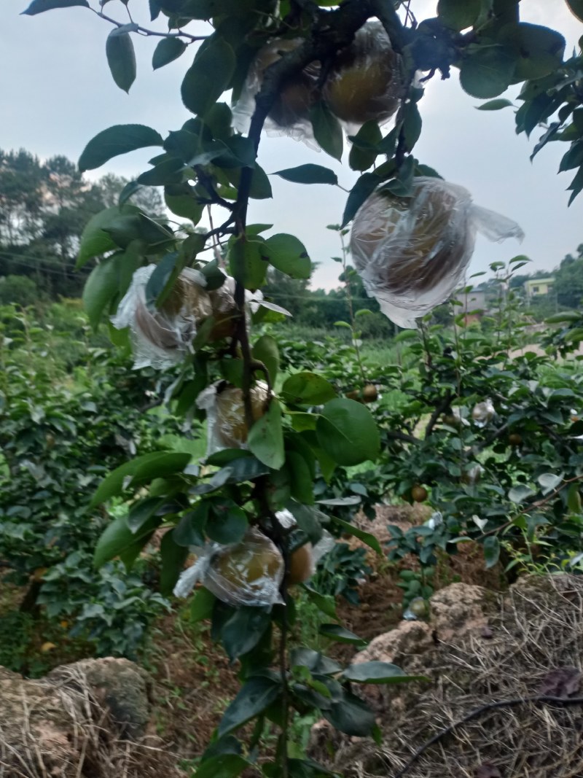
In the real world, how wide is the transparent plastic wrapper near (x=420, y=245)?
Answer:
10.7cm
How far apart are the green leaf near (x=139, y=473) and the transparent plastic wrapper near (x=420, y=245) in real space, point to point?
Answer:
31.0cm
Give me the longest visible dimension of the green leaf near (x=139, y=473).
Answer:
9.6cm
